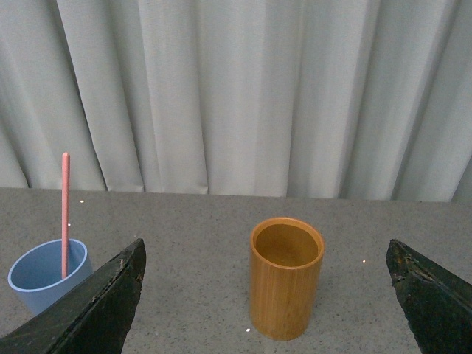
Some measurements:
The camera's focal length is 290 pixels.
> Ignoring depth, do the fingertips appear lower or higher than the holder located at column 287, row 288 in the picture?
Higher.
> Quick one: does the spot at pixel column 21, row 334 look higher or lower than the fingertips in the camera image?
Lower.
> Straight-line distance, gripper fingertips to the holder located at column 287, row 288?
237 millimetres.
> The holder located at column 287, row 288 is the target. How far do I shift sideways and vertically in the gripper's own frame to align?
46 millimetres to the right; 187 millimetres down.
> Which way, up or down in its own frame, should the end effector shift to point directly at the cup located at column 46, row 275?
Down.
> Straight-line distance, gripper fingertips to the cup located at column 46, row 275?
362 millimetres.
